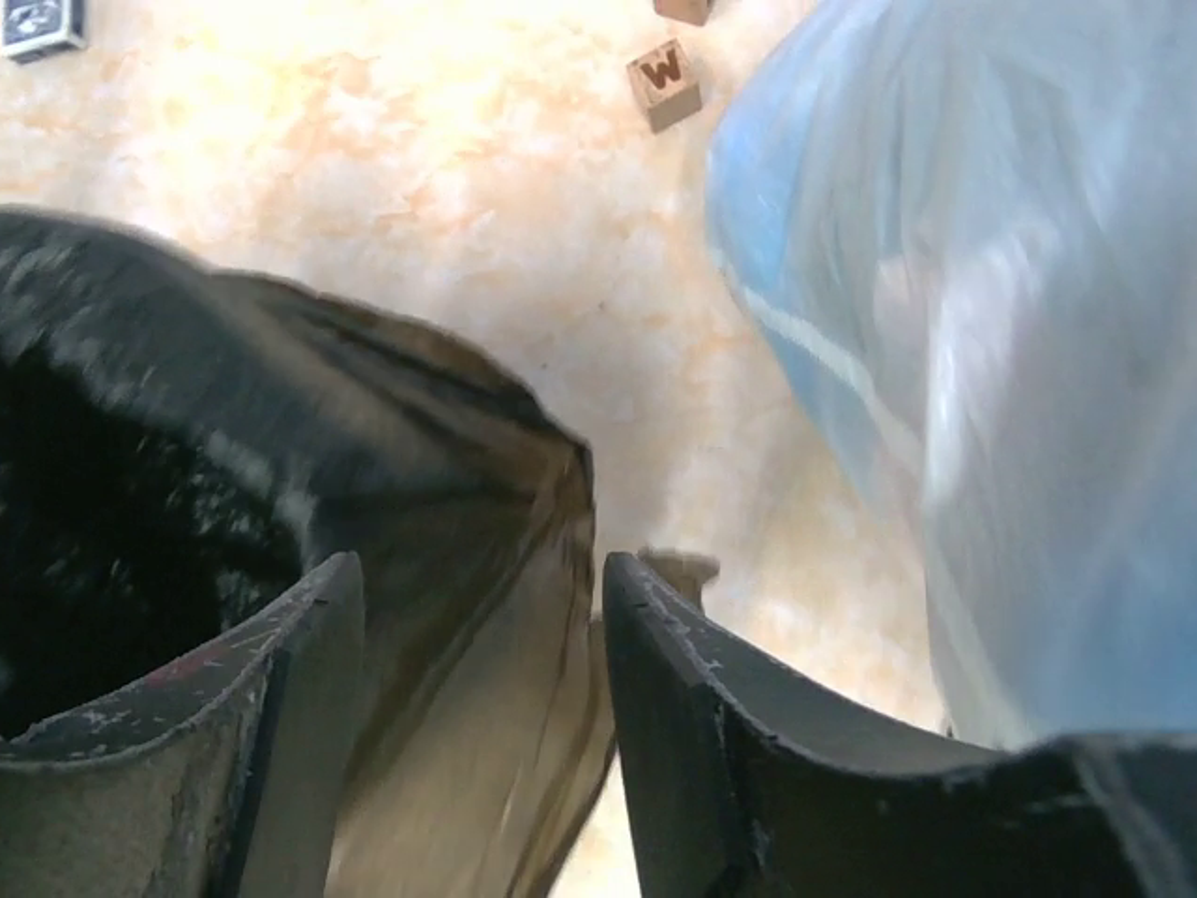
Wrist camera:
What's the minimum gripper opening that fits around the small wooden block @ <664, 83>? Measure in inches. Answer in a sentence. From the image, the width of the small wooden block @ <664, 83> is estimated at 1.2 in.
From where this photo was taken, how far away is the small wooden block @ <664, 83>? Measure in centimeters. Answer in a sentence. The distance from the camera to the small wooden block @ <664, 83> is 43.0 cm.
